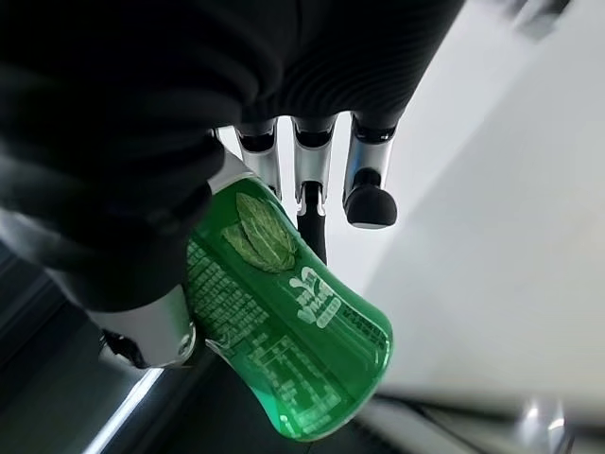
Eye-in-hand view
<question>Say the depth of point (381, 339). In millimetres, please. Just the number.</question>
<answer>111</answer>
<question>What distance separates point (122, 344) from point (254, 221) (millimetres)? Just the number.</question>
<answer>55</answer>
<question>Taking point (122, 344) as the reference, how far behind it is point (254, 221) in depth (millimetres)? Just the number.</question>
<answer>23</answer>
